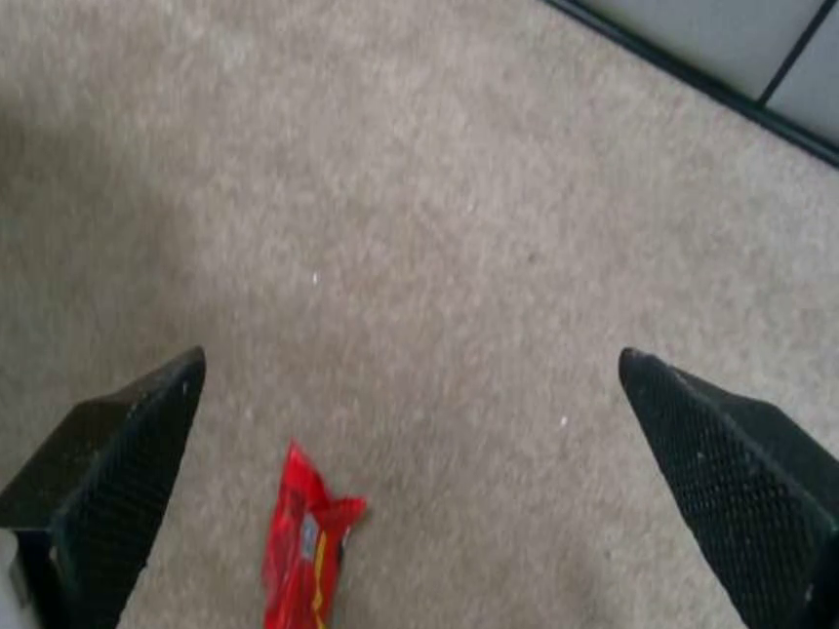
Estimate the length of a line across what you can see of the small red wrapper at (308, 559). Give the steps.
True size ≈ 3.2 cm
Opposite edges: (265, 550), (340, 567)
Apparent size = √((340 - 265)² + (567 - 550)²) = 77 px
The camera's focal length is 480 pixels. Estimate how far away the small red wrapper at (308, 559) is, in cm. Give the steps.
Depth = focal length × true size / apparent size = 480 × 3.2 / 77 = 19.9 cm
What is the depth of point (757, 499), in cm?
7.9
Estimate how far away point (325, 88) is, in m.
0.35
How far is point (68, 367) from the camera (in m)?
0.23
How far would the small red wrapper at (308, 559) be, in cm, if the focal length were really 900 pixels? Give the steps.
Depth = focal length × true size / apparent size = 900 × 3.2 / 77 = 37.4 cm
